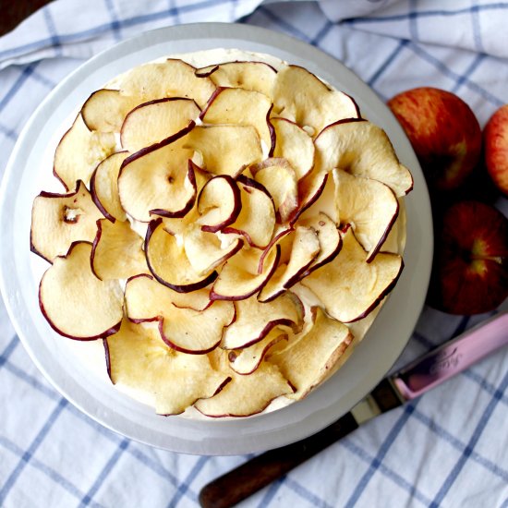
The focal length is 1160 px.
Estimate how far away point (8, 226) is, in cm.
76.9
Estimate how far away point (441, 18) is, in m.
0.868
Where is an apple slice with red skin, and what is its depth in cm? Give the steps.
Pixel: (159, 369)
Endpoints: (103, 343), (212, 395)
Apparent size = √((212 - 103)² + (395 - 343)²) = 121 px
True size ≈ 7.1 cm
Distance from the camera = focal length · true size / apparent size = 1160 · 7.1 / 121 = 68.1 cm
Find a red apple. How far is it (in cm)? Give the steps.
Pixel: (440, 134)
Endpoints: (415, 89), (465, 179)
Apparent size = √((465 - 415)² + (179 - 89)²) = 103 px
True size ≈ 7.4 cm
Distance from the camera = focal length · true size / apparent size = 1160 · 7.4 / 103 = 83.3 cm
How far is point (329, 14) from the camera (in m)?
0.866
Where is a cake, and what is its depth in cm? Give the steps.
Pixel: (219, 233)
Endpoints: (69, 341), (368, 122)
Apparent size = √((368 - 69)² + (341 - 122)²) = 371 px
True size ≈ 21.6 cm
Distance from the camera = focal length · true size / apparent size = 1160 · 21.6 / 371 = 67.5 cm
